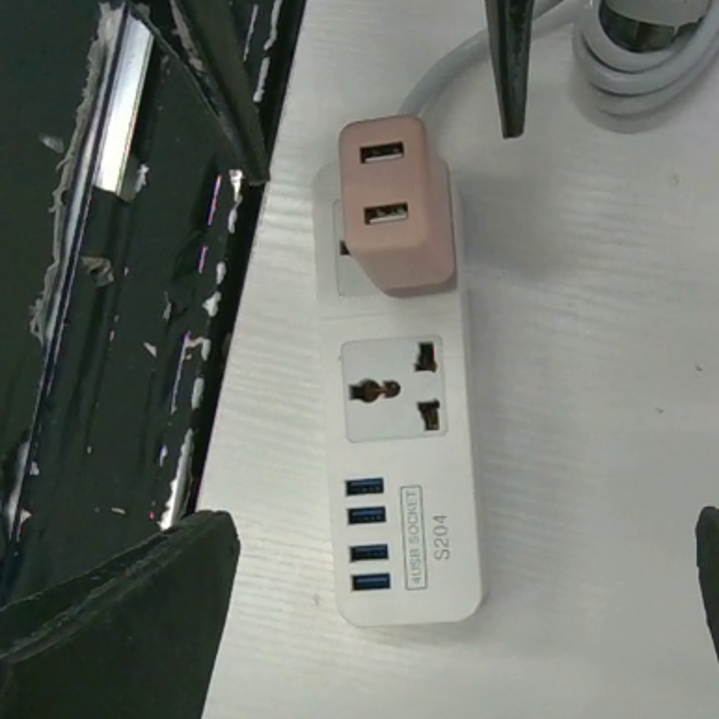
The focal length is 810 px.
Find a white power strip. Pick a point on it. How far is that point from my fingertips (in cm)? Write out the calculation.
Where the fingertips would meet: pixel (460, 524), depth ≈ 15.0 cm
White power strip: pixel (393, 338), depth ≈ 27.0 cm
Forward = object depth - fingertip depth = 27.0 - 15.0 = 12.0 cm
Right of the fingertips ≈ -2.4 cm
Down from the fingertips ≈ -4.9 cm
Total distance = sqrt(forward^2 + right^2 + down^2) = sqrt(12.0^2 + (-2.4)^2 + (-4.9)^2) = 13.2 cm
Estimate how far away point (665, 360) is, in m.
0.292
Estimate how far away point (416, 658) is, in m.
0.292
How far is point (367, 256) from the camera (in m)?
0.225
